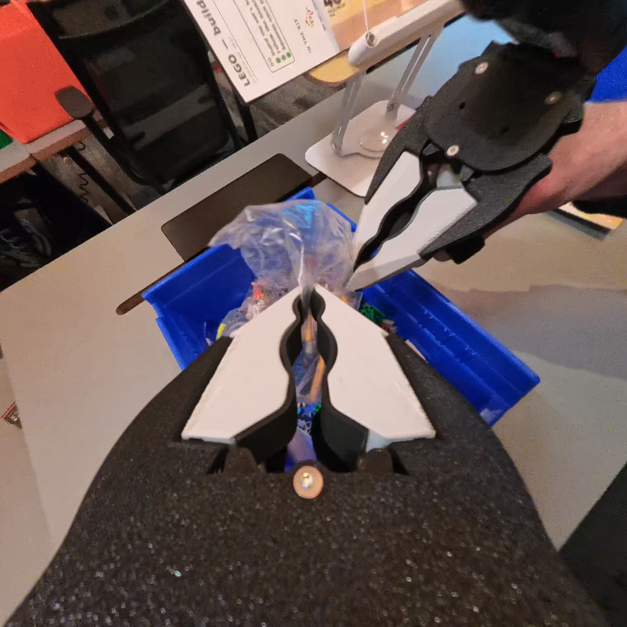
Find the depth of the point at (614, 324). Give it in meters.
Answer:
Approx. 0.301 metres
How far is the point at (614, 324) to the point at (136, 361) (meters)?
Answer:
Approx. 0.578 metres
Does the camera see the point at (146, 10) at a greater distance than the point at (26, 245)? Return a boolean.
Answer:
False
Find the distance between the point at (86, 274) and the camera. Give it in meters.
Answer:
Approx. 0.412 metres
